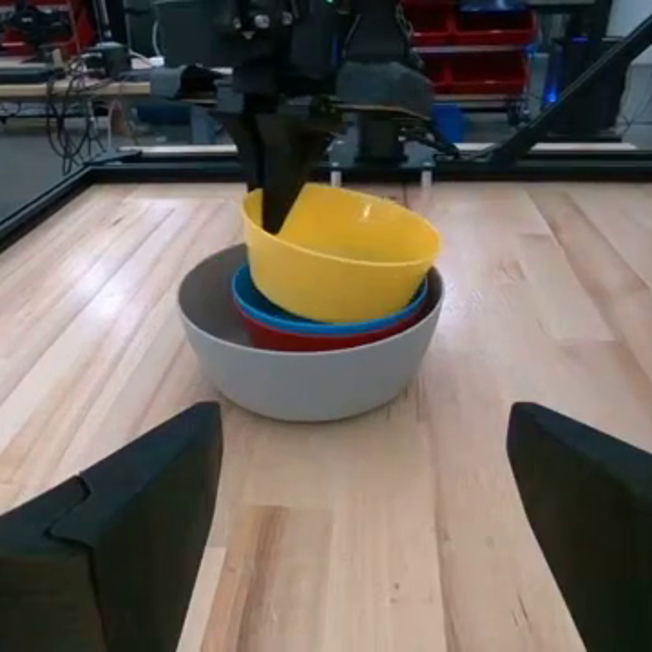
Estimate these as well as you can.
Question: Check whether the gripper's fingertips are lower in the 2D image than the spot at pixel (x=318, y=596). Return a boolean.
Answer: False

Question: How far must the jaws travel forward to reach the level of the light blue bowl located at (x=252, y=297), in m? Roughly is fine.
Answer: About 0.24 m

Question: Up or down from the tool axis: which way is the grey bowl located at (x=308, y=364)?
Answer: Down

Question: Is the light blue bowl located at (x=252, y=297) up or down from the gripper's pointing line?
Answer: Down

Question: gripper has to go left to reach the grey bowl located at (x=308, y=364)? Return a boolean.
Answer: True

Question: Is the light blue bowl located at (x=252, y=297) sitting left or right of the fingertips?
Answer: Left

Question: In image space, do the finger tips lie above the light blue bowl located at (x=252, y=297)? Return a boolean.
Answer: False

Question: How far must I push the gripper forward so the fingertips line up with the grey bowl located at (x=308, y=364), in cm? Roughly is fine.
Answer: About 18 cm

